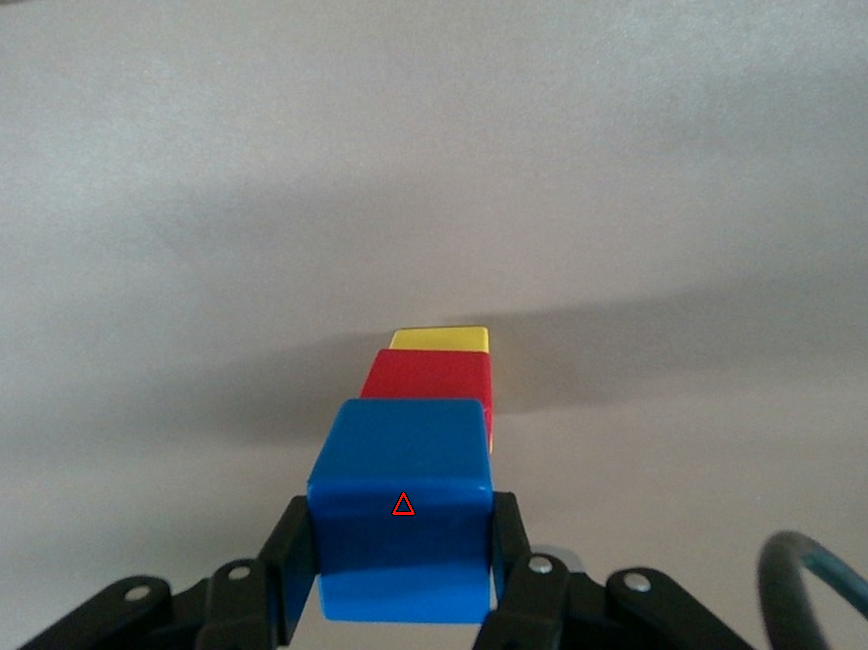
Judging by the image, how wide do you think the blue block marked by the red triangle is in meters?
0.05 m
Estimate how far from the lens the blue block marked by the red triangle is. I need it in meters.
0.14 m
